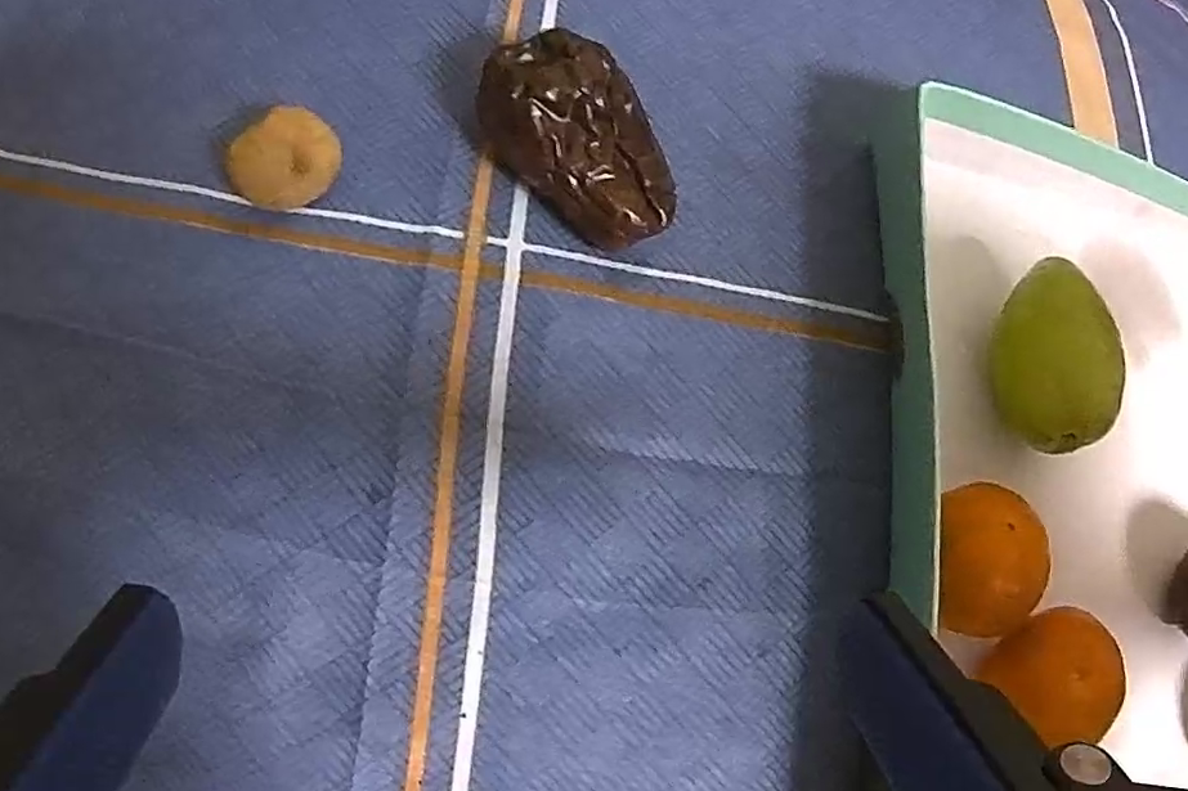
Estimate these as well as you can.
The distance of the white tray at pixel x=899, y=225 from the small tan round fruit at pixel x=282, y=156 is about fifteen centimetres.
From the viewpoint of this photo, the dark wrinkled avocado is seventeen centimetres away.
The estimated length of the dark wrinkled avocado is five centimetres.
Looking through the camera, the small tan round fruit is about seventeen centimetres away.
